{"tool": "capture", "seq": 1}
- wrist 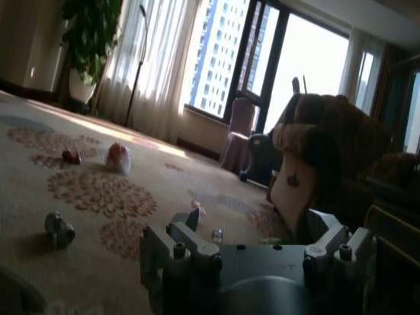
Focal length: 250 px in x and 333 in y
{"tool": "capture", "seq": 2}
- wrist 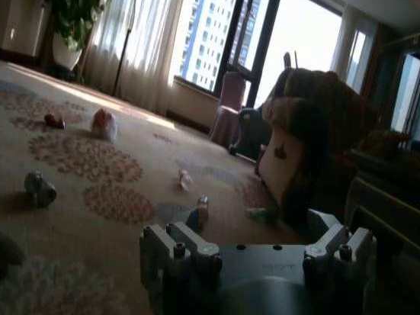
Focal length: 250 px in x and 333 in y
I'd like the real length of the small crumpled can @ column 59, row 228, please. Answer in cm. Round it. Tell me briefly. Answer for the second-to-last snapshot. My estimate is 12 centimeters.
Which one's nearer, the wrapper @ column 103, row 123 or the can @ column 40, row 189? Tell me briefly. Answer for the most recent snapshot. The can, by the look of it.
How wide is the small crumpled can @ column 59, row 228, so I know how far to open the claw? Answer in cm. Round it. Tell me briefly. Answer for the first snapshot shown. The small crumpled can @ column 59, row 228: about 8 centimeters.
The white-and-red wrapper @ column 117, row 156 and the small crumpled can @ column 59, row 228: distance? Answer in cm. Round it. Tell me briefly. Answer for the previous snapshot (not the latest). They're about 93 centimeters apart.
